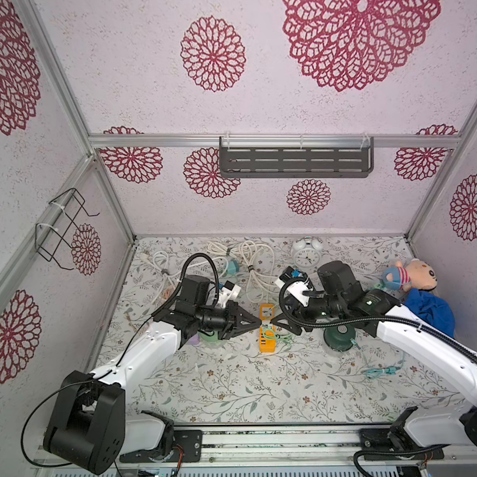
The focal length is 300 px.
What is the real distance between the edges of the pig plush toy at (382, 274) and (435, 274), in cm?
17.4
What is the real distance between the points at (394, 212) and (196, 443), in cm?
107.6
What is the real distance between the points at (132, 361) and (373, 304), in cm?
44.0
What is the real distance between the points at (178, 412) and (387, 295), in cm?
62.9
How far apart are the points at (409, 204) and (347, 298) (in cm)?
77.9
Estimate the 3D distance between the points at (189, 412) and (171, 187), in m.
0.762
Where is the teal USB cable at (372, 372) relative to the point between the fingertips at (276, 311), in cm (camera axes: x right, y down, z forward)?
28.9, 19.9, 11.5
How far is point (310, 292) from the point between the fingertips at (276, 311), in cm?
13.0
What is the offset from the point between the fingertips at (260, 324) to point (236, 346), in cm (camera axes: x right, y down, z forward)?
-7.3, 10.1, 16.2
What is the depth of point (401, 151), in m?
1.003
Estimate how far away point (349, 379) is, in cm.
87.1
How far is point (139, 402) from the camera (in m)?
0.828
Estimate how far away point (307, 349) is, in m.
0.928
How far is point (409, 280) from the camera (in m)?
1.018
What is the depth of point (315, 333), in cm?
95.8
